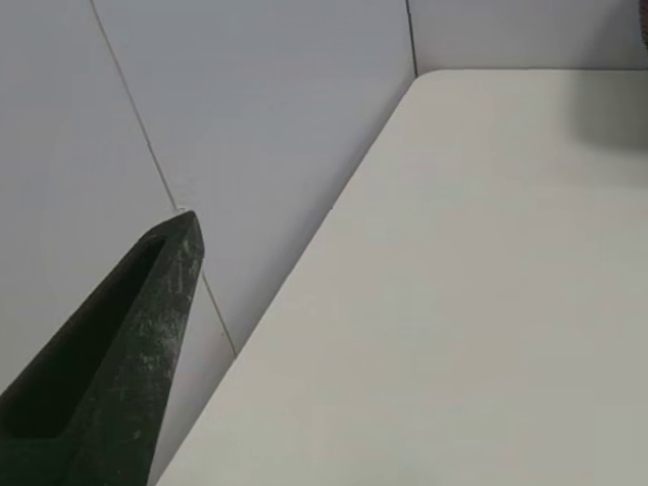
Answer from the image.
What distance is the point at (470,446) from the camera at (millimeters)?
322 mm
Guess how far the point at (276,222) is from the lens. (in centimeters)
47.1 cm
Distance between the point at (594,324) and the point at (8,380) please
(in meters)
0.299 m
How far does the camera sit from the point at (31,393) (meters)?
0.082 m
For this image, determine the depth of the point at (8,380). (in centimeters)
28.6 cm
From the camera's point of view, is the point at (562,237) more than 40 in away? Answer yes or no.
no
